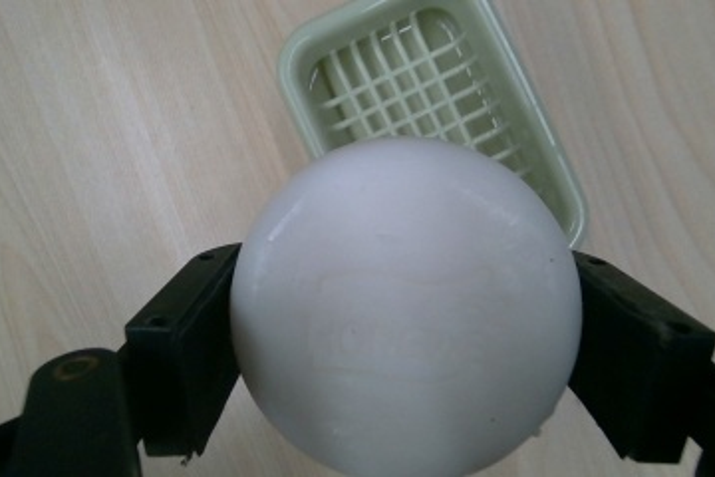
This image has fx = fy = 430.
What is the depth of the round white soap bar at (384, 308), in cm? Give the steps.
Physical size ≈ 5.7 cm
Edge pixels: (231, 308), (578, 308)
Size in the image = 578 − 231 = 347 px
Depth = focal length × physical size ÷ size in the image = 430 × 5.7 ÷ 347 = 7.1 cm
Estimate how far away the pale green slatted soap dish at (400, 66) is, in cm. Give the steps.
Physical size ≈ 10.2 cm
Edge pixels: (288, 40), (549, 130)
Size in the image = √((549 − 288)² + (130 − 40)²) = 276 px
Depth = focal length × physical size ÷ size in the image = 430 × 10.2 ÷ 276 = 15.9 cm
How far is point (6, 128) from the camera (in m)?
0.192
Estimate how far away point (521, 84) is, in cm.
15.9
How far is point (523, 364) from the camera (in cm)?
6.6
